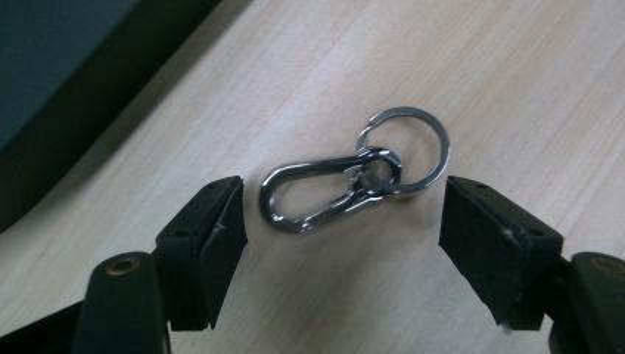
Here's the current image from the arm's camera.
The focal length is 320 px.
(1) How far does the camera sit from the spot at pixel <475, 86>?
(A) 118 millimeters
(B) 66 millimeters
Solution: (A) 118 millimeters
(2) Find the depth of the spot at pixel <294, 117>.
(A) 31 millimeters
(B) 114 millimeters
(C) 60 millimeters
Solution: (B) 114 millimeters
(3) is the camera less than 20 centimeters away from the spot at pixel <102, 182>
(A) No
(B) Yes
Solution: (B) Yes
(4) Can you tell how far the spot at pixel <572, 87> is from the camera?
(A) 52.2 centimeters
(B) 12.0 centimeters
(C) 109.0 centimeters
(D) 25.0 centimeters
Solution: (B) 12.0 centimeters
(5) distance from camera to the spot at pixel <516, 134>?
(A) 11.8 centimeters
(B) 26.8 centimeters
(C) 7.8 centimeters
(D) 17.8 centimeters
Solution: (A) 11.8 centimeters
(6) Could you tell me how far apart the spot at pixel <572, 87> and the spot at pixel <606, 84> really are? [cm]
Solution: 1.3 centimeters
